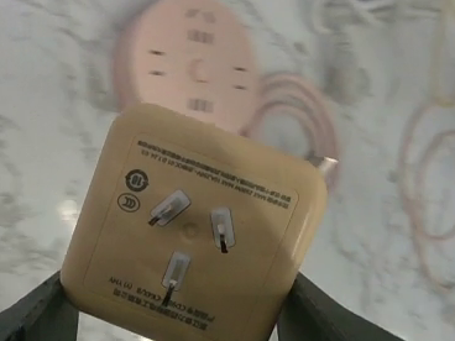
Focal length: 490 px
### Estimate the width of the tan square plug: is it above 3 centimeters?
A. Yes
B. No
A. Yes

### The round pink power strip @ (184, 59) is fixed in place. Closer to the camera or farther from it: which way does the tan square plug have to go to reach it?
A. closer
B. farther
B. farther

### In the image, does the round pink power strip appear up or down from the tan square plug?
A. down
B. up
B. up

